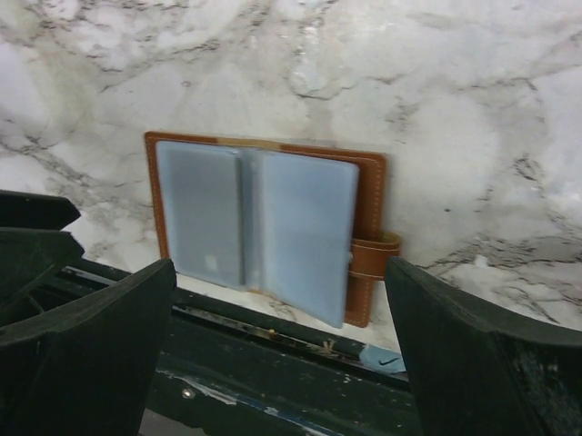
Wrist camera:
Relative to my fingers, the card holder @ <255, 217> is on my left.
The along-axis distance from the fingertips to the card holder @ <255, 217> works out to 5.8 cm.
